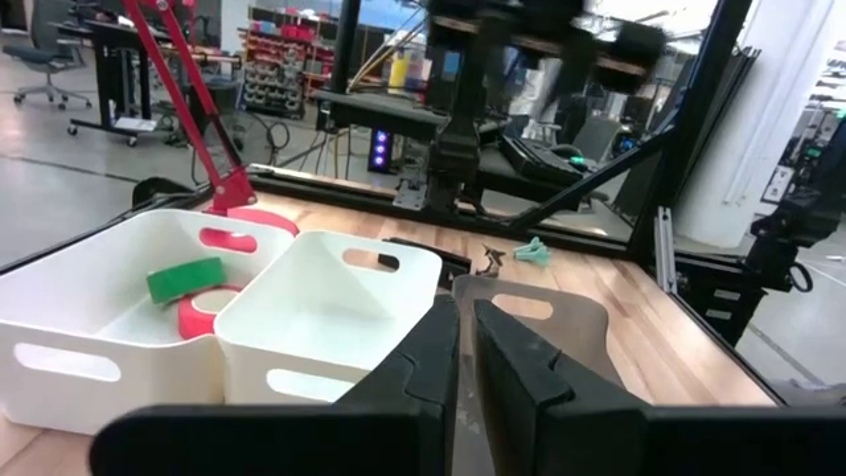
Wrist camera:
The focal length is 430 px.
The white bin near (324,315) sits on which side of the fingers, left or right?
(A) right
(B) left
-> (B)
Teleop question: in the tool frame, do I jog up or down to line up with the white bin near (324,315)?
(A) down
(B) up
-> (A)
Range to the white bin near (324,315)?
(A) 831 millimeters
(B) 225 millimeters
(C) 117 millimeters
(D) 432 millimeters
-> (D)
